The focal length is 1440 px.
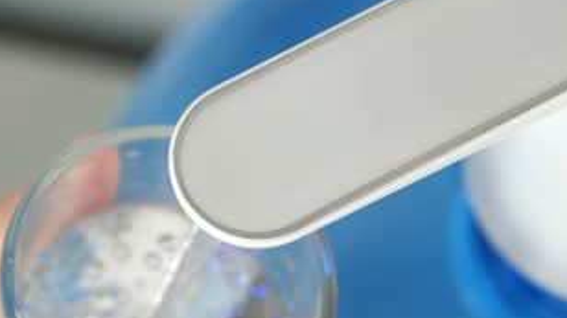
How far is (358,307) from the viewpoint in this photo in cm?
58

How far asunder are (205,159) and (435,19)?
7cm

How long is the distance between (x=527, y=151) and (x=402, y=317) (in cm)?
15

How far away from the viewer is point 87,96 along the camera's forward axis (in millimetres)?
1095

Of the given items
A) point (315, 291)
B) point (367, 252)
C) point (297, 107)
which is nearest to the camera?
point (297, 107)

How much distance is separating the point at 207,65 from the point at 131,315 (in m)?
0.18

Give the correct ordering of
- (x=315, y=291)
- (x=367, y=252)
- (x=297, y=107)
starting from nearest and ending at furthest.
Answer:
(x=297, y=107)
(x=315, y=291)
(x=367, y=252)

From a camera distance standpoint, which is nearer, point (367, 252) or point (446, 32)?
point (446, 32)

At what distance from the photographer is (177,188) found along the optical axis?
36 centimetres

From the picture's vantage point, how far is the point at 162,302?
465mm

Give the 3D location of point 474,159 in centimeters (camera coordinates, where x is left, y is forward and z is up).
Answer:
(-6, 48, 0)

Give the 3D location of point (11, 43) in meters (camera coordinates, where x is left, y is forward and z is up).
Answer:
(0.21, 1.11, 0.09)

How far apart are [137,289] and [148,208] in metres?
0.03

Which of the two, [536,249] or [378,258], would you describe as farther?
[378,258]

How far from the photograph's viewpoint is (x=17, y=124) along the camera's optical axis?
3.56 ft

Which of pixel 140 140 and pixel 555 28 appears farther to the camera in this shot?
pixel 140 140

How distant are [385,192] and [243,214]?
0.04 metres

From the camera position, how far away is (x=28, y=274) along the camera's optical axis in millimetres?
457

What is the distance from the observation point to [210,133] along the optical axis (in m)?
0.37

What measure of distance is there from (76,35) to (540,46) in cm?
80

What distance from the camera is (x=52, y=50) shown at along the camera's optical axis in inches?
43.8

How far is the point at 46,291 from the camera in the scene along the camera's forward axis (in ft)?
1.52

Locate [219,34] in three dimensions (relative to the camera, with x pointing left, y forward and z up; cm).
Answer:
(3, 63, 5)
